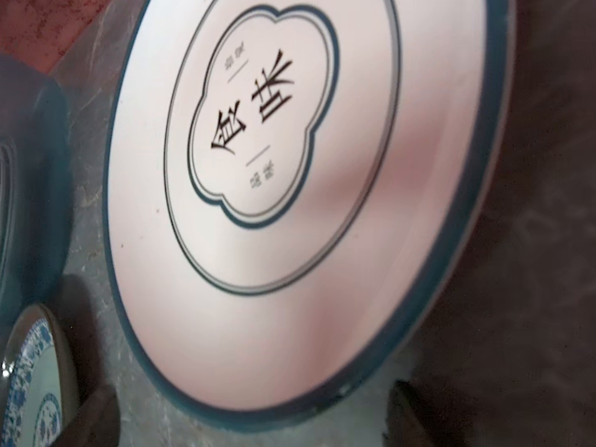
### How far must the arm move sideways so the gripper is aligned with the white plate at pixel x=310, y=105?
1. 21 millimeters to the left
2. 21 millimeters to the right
2

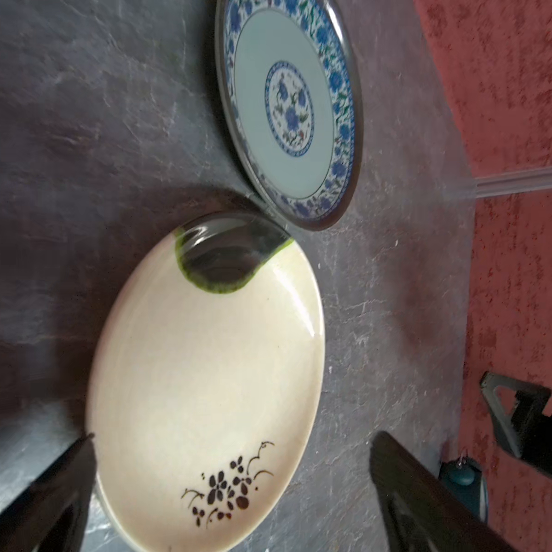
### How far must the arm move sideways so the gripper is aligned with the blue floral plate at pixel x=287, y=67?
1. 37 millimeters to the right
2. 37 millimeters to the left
1

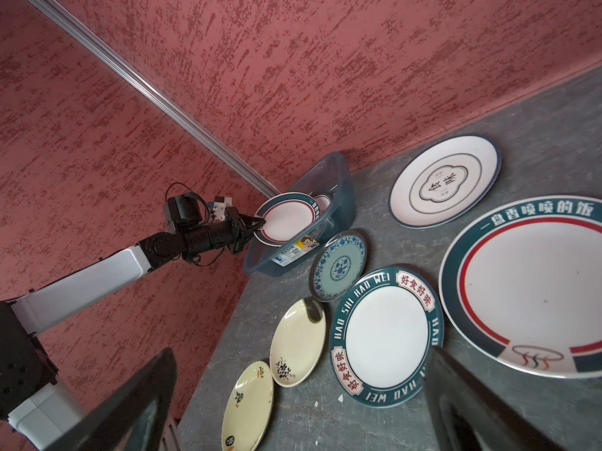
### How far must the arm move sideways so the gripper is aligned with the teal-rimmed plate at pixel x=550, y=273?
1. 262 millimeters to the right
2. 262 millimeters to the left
1

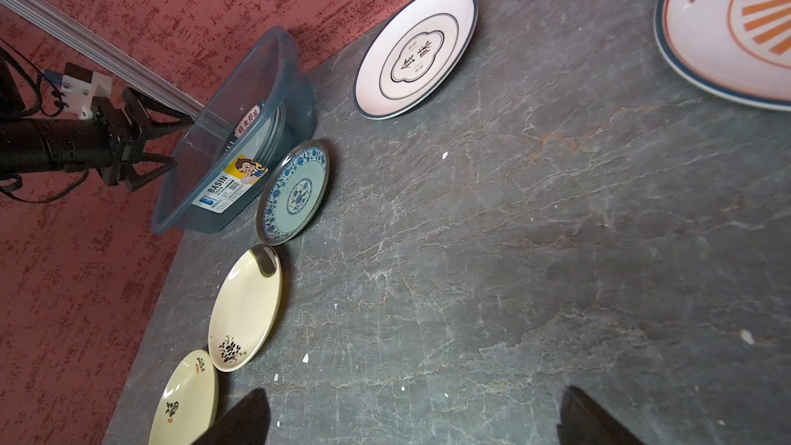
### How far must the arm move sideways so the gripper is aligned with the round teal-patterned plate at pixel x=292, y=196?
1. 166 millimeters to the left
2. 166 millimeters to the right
1

